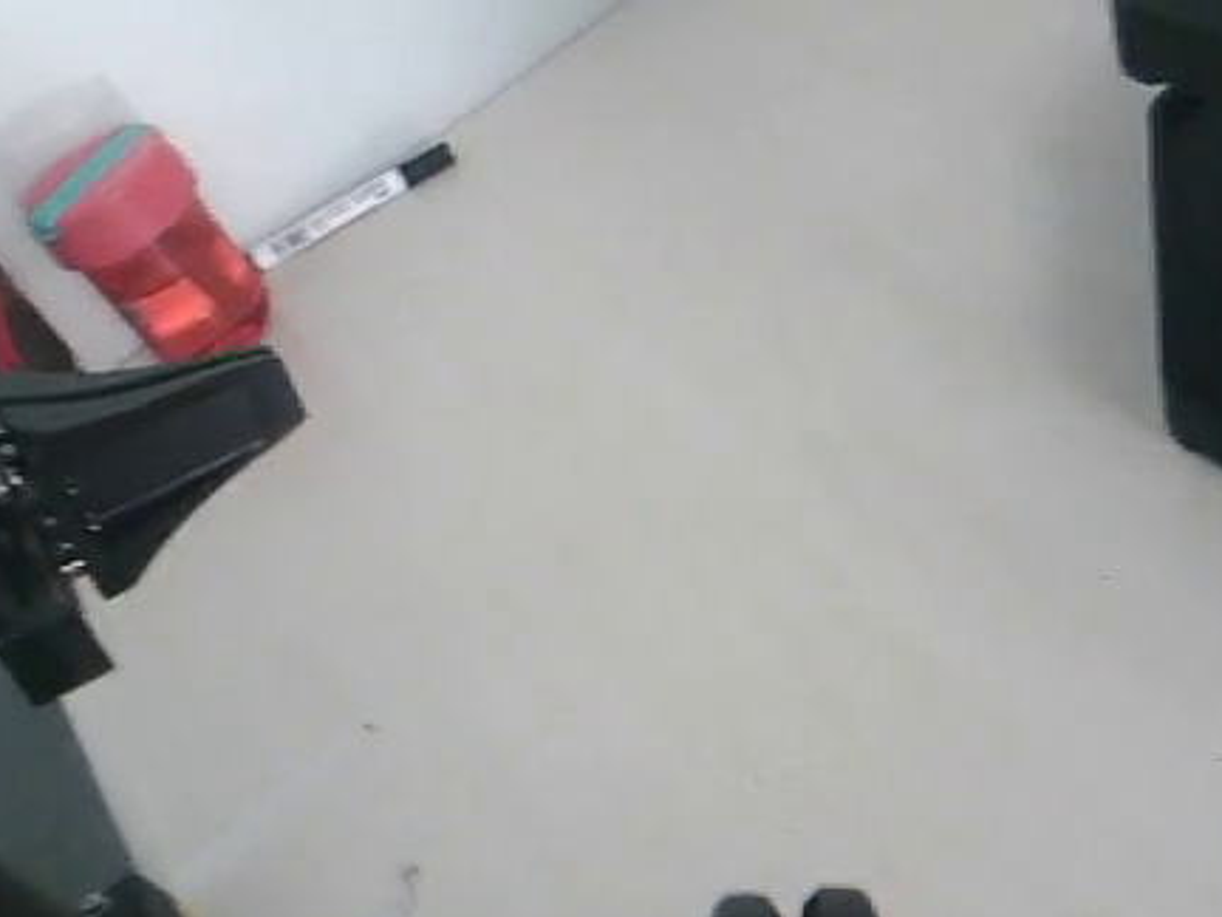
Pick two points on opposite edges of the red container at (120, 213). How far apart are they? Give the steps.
Actual size ~ 7.2 cm
Edge pixels: (109, 299), (203, 205)
Size in pixels = sqrt((203 - 109)**2 + (299 - 205)**2) = 133 px
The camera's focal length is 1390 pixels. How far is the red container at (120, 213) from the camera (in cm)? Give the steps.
Distance = focal length * actual size / size in pixels = 1390 * 7.2 / 133 = 75.2 cm
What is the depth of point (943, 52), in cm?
77.7
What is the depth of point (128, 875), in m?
0.528
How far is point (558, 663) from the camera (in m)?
0.573
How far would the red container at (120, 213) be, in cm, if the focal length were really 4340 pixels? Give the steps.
Distance = focal length * actual size / size in pixels = 4340 * 7.2 / 133 = 234.9 cm
